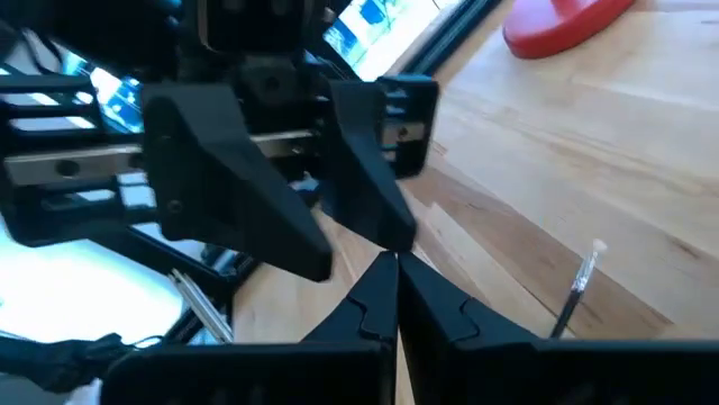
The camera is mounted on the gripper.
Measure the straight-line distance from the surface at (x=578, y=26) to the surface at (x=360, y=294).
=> about 41.6 cm
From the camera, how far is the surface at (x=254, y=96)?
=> about 15.1 cm
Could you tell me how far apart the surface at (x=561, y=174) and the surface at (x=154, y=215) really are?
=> about 30.1 cm
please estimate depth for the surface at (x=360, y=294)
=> about 7.6 cm
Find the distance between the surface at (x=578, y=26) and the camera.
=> about 37.0 cm
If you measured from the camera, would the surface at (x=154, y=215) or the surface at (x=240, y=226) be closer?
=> the surface at (x=240, y=226)
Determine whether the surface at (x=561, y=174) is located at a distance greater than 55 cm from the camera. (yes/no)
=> no
